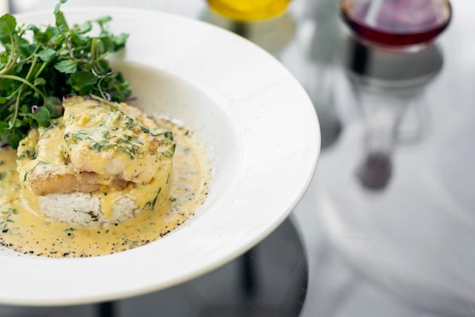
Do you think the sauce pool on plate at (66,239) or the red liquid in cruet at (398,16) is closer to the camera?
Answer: sauce pool on plate
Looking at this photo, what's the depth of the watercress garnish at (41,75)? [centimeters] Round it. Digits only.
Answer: 74
